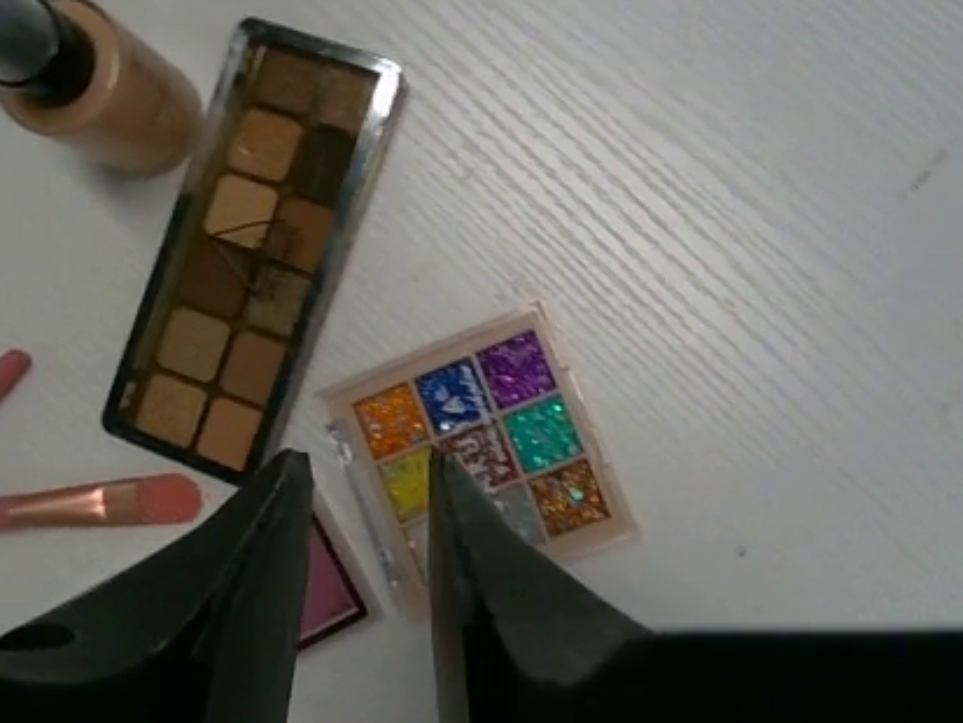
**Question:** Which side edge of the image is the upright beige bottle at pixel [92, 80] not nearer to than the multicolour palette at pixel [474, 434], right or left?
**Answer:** Right

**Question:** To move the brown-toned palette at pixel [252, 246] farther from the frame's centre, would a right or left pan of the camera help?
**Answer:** Right

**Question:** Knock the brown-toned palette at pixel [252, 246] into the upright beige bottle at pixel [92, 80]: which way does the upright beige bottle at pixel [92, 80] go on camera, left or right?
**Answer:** Left

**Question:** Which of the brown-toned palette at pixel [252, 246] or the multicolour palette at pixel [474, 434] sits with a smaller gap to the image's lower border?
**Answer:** The multicolour palette

